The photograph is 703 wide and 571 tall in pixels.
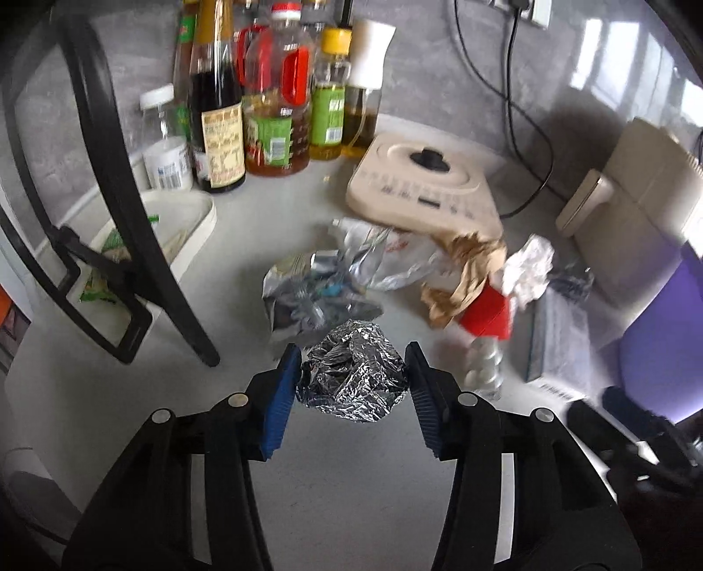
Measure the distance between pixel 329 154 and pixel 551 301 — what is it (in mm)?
320

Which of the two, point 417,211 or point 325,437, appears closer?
point 325,437

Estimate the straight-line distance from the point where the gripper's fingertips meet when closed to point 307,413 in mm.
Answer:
54

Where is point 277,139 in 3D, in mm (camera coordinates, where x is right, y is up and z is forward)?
(-81, 159, 262)

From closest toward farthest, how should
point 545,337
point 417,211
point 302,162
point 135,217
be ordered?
point 135,217, point 545,337, point 417,211, point 302,162

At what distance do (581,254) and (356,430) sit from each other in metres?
0.412

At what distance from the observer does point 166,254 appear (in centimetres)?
18.5

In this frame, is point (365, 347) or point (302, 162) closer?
point (365, 347)

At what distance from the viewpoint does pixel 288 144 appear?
274 millimetres

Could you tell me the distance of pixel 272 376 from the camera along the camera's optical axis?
92 millimetres

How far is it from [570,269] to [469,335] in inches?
5.41

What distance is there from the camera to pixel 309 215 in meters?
0.264

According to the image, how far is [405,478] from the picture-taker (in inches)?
5.03

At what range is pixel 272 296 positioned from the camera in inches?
6.12

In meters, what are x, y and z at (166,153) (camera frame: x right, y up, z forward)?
(-0.196, 0.136, 0.213)

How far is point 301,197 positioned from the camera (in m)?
0.282

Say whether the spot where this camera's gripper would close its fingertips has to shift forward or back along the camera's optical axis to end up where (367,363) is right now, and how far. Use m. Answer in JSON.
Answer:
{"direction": "back", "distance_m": 0.026}

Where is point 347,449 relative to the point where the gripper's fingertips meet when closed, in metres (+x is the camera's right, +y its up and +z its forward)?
(-0.002, -0.063, 0.006)

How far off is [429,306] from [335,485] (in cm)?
14.9

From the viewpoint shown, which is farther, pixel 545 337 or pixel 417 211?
pixel 417 211

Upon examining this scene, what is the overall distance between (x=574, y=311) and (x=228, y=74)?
1.350 feet

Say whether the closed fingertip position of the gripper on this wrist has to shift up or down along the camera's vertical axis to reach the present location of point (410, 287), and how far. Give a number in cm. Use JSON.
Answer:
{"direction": "up", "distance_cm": 3.0}

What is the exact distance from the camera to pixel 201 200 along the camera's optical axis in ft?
0.766

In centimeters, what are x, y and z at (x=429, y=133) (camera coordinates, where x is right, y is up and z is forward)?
(12.6, 23.9, 37.4)

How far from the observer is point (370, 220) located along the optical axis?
0.264 meters

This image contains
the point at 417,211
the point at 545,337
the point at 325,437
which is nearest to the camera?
the point at 325,437

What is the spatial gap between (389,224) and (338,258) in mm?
88
